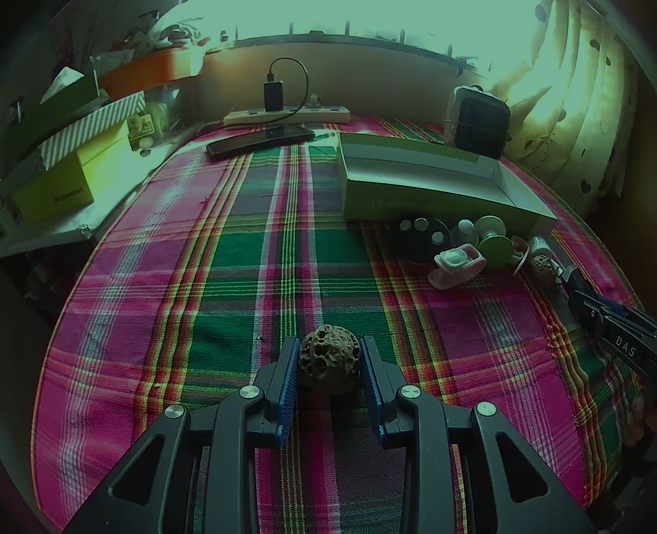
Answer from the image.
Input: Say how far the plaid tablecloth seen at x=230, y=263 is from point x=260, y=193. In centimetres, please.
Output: 9.6 centimetres
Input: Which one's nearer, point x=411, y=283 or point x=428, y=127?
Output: point x=411, y=283
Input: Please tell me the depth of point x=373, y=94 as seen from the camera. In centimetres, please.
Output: 51.1 centimetres
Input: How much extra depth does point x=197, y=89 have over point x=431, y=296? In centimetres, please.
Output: 28.9 centimetres
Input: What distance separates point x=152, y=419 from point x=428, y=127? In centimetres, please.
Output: 70.2 centimetres
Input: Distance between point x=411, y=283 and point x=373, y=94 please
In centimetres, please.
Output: 59.0 centimetres
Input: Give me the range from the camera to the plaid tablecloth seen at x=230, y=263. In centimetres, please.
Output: 16.7 centimetres
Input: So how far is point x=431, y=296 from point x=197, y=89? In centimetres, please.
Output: 69.6 centimetres
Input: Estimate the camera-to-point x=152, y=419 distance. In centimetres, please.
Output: 9.1 centimetres
